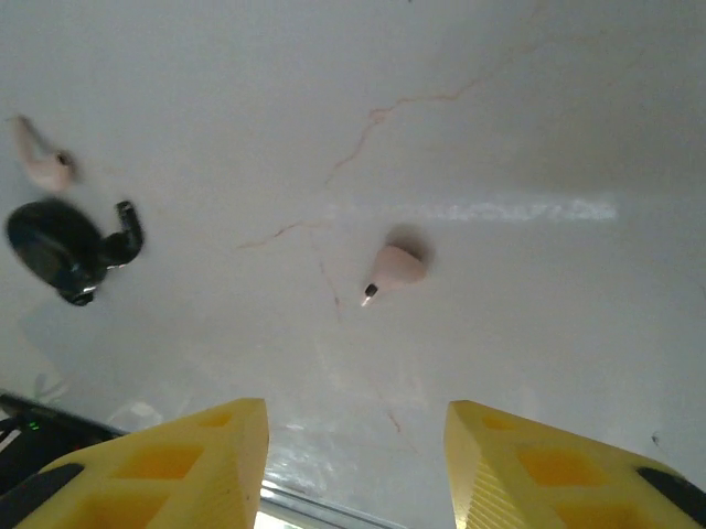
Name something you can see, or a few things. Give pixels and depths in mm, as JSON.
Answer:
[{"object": "pale pink earbud", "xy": [394, 267], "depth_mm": 137}]

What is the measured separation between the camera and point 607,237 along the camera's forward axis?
0.367 feet

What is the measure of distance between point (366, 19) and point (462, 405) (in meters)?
0.090

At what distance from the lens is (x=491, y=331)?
147mm

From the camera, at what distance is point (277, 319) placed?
0.191 meters

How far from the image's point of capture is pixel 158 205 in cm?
17.5

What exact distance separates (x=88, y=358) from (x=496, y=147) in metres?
0.325

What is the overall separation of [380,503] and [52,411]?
0.381 meters

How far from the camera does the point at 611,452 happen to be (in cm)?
6.7

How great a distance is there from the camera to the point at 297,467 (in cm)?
28.8

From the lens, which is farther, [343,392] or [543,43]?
[343,392]

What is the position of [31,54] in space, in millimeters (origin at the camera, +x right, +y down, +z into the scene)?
(-113, -74, 151)

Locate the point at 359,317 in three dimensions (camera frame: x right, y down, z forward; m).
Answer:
(0.003, 0.021, 0.169)

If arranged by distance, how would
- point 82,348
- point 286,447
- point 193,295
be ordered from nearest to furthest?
point 193,295
point 286,447
point 82,348

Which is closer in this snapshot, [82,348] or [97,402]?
[82,348]

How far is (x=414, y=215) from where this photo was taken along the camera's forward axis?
0.131 m

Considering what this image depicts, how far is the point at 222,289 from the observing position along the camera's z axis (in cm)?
19.3

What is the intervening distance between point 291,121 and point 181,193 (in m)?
0.062
